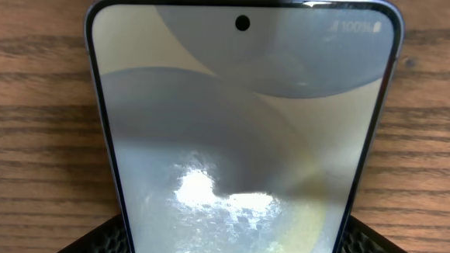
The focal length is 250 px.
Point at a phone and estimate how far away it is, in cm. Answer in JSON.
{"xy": [240, 82], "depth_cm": 6.1}
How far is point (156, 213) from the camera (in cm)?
8.0
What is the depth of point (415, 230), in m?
0.10
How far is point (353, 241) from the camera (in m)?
0.07
